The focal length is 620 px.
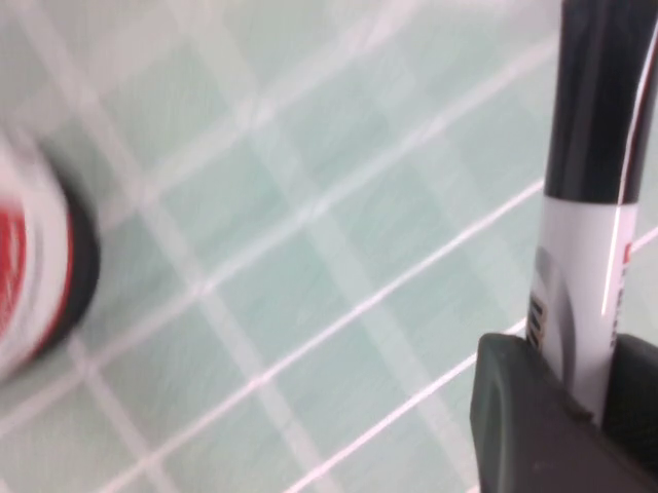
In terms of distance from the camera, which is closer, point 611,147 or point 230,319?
point 611,147

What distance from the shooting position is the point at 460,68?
0.254m

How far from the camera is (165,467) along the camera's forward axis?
0.238 metres

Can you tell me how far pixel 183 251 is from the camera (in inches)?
9.41

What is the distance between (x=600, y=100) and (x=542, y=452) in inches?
1.90

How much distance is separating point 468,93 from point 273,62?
8.0cm

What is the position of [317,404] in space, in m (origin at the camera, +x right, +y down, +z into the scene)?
(-0.002, 0.057, 0.239)

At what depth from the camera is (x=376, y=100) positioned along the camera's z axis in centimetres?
24.8

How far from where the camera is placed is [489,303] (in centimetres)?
24.9

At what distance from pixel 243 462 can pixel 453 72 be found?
0.575 ft

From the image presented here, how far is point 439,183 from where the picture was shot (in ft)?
0.805

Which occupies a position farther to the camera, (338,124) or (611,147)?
(338,124)

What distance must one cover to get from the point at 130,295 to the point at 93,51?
100 mm

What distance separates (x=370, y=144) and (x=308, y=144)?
0.080 ft

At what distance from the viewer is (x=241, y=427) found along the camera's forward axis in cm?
24.0

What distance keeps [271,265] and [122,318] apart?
0.199ft

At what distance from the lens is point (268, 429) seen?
0.789 ft

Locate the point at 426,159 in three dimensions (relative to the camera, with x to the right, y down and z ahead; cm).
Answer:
(4.1, -3.8, 24.6)

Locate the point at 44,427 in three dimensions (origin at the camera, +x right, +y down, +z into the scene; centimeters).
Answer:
(-10.3, 6.4, 23.3)

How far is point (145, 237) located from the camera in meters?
0.239

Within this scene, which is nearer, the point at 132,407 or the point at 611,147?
the point at 611,147
